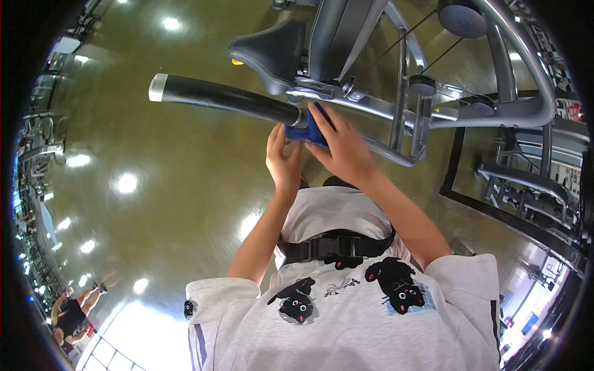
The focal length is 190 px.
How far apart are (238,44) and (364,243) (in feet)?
2.43

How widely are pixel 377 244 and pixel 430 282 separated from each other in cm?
12.6

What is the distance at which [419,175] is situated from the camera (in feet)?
4.11

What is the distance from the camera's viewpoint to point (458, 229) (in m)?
1.44

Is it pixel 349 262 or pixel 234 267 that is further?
pixel 234 267

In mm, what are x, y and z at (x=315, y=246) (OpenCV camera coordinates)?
(17, 85, 311)

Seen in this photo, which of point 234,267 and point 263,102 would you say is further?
point 234,267

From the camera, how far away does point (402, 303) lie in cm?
16.2

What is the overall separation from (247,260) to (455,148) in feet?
5.27

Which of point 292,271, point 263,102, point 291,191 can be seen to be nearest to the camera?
point 263,102

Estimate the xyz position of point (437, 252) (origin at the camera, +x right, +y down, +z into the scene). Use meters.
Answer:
(0.233, 0.101, 0.265)

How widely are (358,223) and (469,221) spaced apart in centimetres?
182.9

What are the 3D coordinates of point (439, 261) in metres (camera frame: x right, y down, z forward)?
(0.218, 0.107, 0.238)

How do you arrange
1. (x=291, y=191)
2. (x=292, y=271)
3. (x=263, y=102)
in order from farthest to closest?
(x=291, y=191), (x=292, y=271), (x=263, y=102)

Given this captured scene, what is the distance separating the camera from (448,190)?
4.055ft

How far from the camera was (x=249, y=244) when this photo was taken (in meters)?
0.31

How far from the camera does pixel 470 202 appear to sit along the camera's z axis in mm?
1232

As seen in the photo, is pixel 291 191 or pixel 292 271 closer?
pixel 292 271

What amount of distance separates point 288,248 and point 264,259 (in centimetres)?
5.0

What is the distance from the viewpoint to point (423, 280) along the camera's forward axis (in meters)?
0.20

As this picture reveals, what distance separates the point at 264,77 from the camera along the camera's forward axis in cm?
57.1

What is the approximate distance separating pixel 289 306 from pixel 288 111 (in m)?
0.28

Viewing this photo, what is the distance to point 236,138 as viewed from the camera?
1.08 meters
